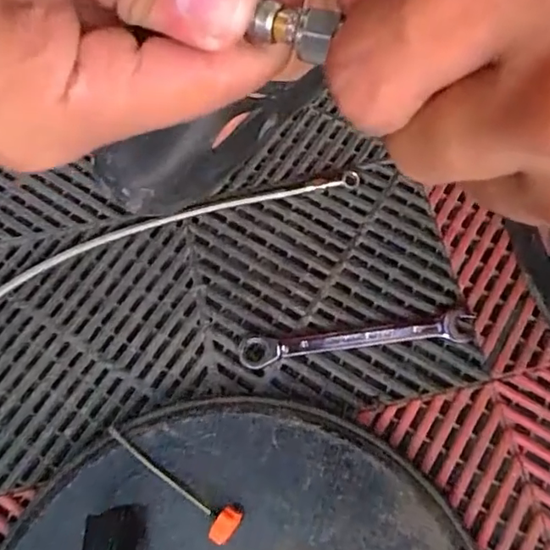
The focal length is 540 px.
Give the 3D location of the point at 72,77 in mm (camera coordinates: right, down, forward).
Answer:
(-40, -39, 108)

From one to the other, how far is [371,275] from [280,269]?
7.4cm

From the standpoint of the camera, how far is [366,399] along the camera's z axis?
0.392 m

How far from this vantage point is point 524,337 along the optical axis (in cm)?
40.0

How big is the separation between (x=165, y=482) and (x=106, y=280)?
6.67 inches

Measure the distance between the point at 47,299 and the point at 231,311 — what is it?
0.148 m

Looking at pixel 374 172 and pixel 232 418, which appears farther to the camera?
pixel 374 172

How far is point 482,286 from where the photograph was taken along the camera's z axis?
1.361 ft

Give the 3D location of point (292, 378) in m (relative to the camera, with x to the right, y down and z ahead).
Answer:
(0.013, 0.078, 0.403)

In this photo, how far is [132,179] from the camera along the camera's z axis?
410 mm

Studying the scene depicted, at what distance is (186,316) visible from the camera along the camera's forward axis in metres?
0.424

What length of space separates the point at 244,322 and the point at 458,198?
204 mm

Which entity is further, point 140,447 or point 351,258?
point 351,258

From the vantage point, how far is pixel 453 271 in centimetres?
42.2

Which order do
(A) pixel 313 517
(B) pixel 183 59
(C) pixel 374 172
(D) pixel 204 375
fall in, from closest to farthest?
(B) pixel 183 59, (A) pixel 313 517, (D) pixel 204 375, (C) pixel 374 172

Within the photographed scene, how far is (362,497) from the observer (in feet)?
1.124

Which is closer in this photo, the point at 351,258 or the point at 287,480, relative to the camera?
the point at 287,480

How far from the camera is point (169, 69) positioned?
0.119m

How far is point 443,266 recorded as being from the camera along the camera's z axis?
0.424 metres

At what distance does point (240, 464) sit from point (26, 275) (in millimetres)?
234

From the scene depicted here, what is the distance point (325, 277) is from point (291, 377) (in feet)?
0.275

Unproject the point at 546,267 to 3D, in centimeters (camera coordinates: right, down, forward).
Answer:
(20.0, -0.6, 39.4)

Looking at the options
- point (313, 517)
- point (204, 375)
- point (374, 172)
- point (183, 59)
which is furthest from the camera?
point (374, 172)
